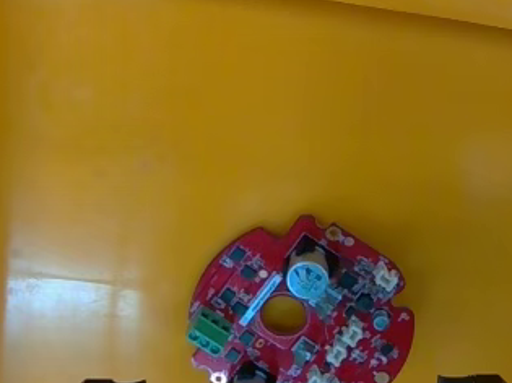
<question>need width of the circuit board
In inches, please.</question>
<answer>3.6 inches</answer>
